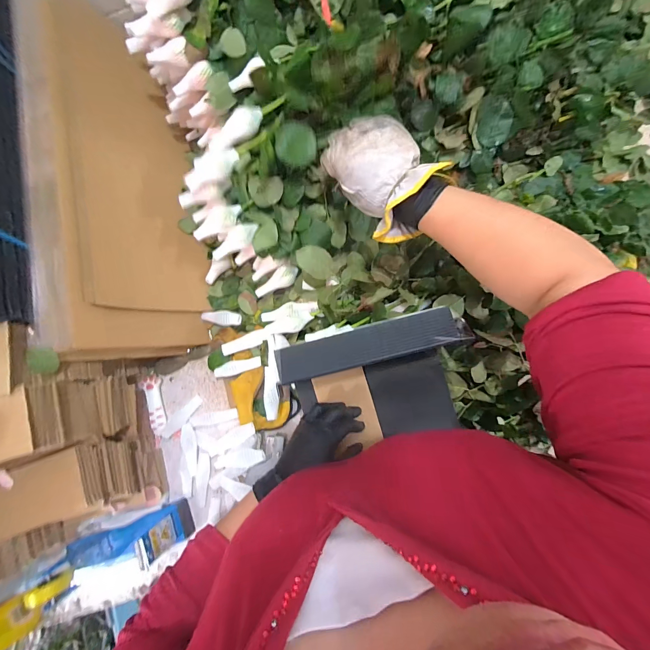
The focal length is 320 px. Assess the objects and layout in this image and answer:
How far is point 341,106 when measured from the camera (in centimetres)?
46.3

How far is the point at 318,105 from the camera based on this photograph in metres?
0.45

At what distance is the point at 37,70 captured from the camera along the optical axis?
1.596 ft

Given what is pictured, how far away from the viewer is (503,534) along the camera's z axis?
18.8 centimetres

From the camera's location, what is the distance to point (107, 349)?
483 millimetres

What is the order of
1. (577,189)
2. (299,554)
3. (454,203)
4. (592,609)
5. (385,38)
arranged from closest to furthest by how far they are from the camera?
(592,609) < (299,554) < (454,203) < (385,38) < (577,189)

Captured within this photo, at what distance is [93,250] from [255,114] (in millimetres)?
300

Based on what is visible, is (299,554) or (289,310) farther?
(289,310)

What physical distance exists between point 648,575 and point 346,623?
15.9 centimetres

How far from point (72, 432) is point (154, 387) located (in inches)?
6.52

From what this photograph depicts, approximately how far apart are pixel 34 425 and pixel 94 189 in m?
0.34

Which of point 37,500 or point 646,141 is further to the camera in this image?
point 646,141

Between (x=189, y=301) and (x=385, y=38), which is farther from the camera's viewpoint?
(x=189, y=301)

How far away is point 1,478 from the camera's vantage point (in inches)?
16.79

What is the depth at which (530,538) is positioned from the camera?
0.18 metres

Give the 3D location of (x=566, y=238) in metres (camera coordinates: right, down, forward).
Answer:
(0.231, -0.083, 0.308)

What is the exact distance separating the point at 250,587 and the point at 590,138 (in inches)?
32.06

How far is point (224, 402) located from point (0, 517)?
0.33 m

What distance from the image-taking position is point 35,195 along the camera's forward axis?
1.450 feet

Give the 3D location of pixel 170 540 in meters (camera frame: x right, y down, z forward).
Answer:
(-0.247, 0.345, 0.515)

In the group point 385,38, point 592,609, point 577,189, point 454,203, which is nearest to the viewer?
point 592,609

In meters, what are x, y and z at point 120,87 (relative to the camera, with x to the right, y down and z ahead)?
(-0.367, -0.425, 0.577)

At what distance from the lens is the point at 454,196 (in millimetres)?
338
